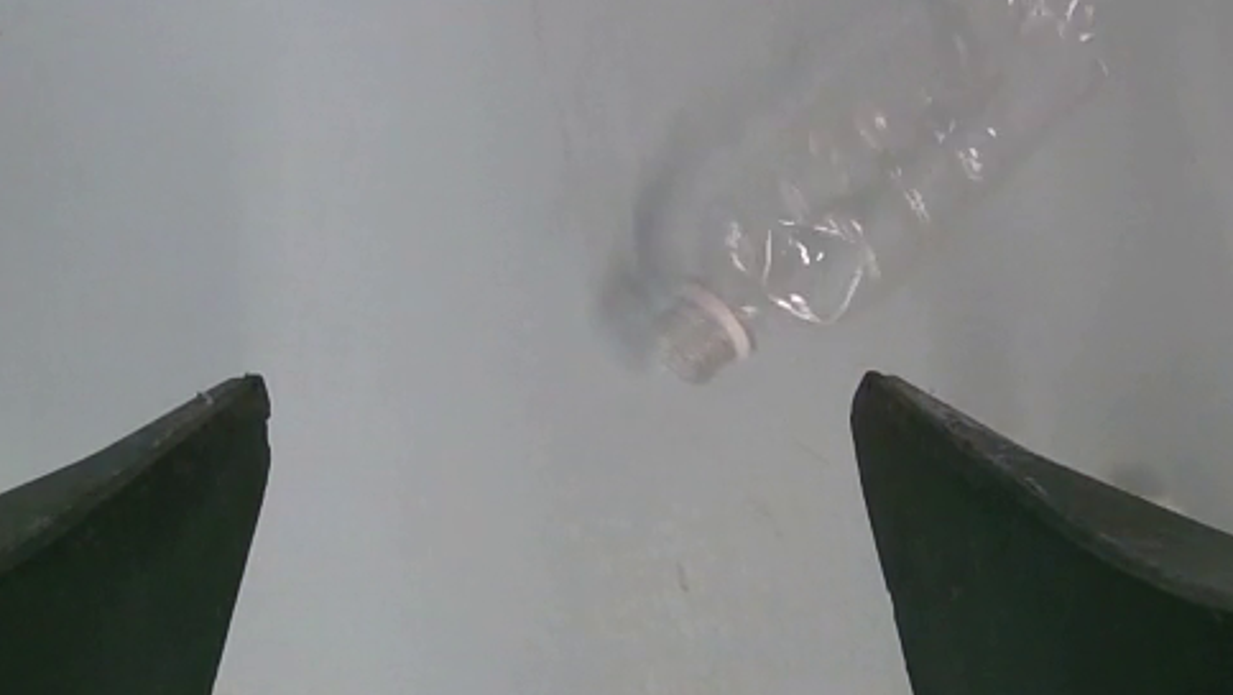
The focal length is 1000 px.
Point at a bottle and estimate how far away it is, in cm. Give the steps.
Position in the image: (925, 106)
Endpoints: (791, 90), (929, 244)
Size in the image = sqrt((929 - 791)^2 + (244 - 90)^2) = 207 px
True size: about 8.2 cm
Depth = focal length * true size / size in the image = 1000 * 8.2 / 207 = 39.6 cm
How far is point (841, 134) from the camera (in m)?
0.390
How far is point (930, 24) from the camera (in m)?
0.410
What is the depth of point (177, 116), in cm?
31.8
